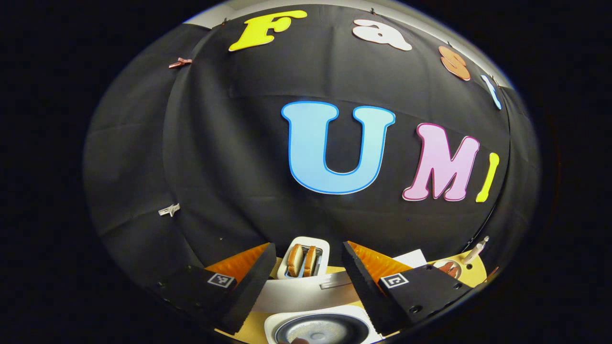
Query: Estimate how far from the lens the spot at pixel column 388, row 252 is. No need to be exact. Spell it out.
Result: Fifty centimetres
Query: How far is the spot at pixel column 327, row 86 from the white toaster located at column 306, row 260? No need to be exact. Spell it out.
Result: Fifty-three centimetres
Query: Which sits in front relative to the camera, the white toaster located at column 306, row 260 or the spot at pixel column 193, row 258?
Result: The white toaster located at column 306, row 260
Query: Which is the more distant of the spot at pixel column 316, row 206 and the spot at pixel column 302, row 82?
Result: The spot at pixel column 316, row 206
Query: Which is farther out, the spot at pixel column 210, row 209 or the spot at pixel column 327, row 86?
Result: The spot at pixel column 210, row 209
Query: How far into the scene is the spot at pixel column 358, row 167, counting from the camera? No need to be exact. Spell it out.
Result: Forty-two centimetres
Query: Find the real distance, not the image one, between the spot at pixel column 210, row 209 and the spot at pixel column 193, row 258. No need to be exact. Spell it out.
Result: Thirty-seven centimetres
